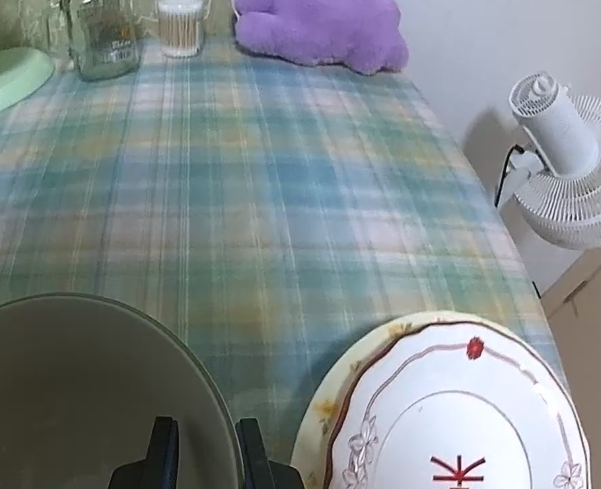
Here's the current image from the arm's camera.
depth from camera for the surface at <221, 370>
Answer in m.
approximately 0.229 meters
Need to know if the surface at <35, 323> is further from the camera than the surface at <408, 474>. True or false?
false
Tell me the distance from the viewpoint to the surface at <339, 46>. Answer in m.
approximately 0.482 meters
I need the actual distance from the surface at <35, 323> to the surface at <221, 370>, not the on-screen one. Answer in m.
approximately 0.132 meters
